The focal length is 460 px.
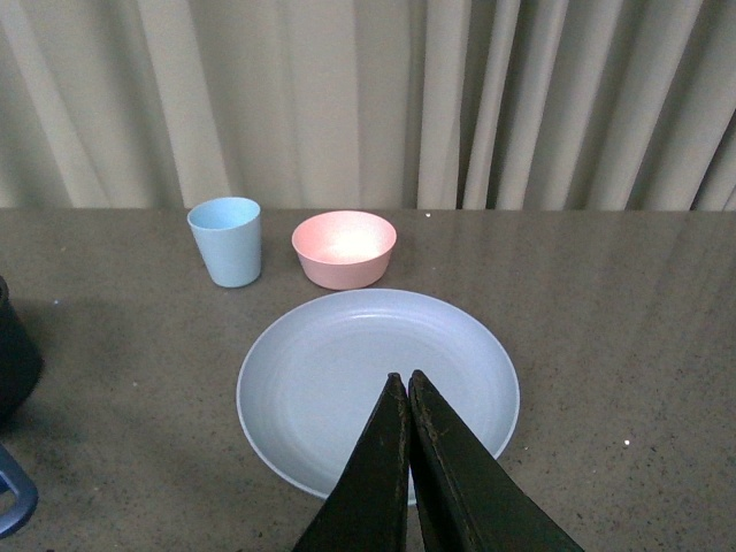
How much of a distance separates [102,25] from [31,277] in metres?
0.323

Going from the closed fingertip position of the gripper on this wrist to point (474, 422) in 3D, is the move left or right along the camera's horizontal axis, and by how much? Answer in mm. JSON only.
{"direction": "right", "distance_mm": 75}

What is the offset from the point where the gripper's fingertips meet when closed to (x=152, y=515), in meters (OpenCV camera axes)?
(-0.153, 0.135, 0.204)

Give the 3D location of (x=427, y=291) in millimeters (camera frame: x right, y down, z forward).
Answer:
(66, 11, 516)

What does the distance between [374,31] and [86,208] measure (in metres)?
0.504

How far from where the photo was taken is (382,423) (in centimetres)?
8.0

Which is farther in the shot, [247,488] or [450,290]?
[450,290]

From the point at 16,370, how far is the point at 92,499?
0.143m

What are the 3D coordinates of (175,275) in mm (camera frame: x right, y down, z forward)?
(-231, -7, 546)

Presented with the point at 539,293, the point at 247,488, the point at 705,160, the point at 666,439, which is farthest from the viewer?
the point at 705,160

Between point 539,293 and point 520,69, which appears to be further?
point 520,69

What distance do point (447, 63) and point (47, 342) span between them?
1.752 feet

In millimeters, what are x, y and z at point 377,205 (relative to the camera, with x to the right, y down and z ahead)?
(14, -115, 694)

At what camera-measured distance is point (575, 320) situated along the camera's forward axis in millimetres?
475

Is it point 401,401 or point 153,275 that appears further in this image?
point 153,275

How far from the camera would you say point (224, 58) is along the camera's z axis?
586 mm

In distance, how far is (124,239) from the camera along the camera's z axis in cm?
61.8

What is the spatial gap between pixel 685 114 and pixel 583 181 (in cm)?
14.8

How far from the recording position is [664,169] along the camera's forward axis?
65.6 cm

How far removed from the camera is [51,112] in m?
0.614

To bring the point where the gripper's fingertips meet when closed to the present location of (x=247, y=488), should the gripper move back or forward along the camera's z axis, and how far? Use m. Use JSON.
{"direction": "forward", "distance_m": 0.220}

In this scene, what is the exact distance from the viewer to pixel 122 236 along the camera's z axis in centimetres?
62.7

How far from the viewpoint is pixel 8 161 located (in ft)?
2.245

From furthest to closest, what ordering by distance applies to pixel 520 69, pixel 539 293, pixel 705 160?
pixel 705 160 → pixel 520 69 → pixel 539 293

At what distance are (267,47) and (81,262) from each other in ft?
1.180

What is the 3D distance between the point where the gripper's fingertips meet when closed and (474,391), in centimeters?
30.2

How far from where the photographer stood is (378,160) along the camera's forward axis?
650 millimetres
